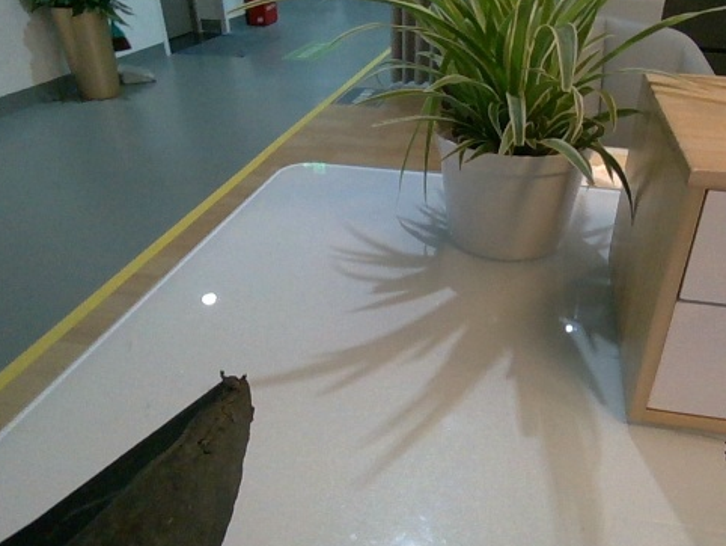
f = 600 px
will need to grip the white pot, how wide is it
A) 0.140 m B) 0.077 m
A
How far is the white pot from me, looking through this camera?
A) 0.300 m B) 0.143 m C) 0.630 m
C
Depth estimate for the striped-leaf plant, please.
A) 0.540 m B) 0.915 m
A
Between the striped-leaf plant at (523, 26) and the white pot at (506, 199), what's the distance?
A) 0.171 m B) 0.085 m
A
